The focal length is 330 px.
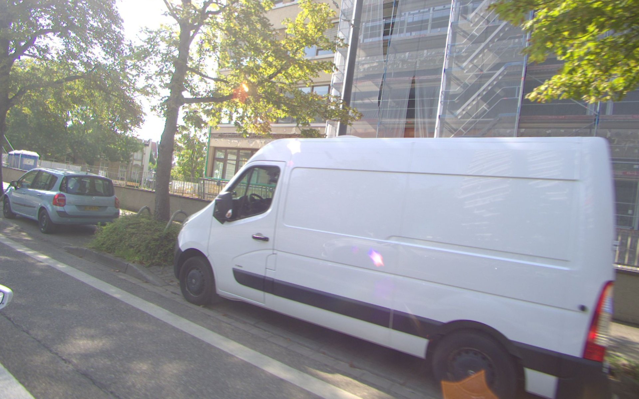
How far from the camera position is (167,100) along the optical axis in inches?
273

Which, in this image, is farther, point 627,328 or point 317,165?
point 627,328

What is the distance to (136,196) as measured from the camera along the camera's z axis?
1433 centimetres

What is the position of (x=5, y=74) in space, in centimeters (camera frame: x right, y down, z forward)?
(-1104, -450, 1149)

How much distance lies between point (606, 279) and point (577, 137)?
44.3 inches

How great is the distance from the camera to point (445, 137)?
323 cm

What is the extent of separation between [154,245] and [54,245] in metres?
2.80

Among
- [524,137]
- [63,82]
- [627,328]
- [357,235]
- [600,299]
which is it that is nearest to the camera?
[600,299]

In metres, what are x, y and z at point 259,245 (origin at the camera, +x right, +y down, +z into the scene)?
(-0.76, 0.45, 4.10)

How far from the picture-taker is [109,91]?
1194cm

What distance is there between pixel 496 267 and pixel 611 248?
0.80 m

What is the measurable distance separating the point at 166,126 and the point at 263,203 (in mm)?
4111

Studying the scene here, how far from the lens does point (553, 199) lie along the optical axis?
9.01 feet

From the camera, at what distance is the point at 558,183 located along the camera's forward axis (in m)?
2.74

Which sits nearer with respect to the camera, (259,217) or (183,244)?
(259,217)

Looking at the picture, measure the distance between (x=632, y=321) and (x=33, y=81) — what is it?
1804 cm

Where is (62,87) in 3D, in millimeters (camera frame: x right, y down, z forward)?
(-9945, -4463, 12630)

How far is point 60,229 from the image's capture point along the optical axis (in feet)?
28.7

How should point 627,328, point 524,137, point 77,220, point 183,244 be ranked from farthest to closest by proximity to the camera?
point 77,220
point 627,328
point 183,244
point 524,137

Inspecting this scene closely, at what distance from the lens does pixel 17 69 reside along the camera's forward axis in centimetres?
1408

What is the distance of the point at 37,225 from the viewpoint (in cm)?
878

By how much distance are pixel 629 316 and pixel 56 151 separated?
62460 mm

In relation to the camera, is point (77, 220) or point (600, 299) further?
point (77, 220)
